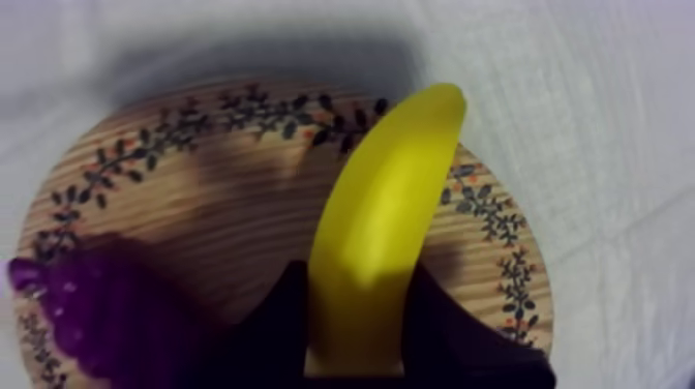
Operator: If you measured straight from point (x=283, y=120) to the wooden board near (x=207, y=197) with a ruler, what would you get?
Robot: 4.9 centimeters
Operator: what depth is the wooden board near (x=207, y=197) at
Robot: 17.4 centimeters
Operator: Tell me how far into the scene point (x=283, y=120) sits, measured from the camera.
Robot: 17.0 centimeters
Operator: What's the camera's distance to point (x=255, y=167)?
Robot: 17.3 centimeters
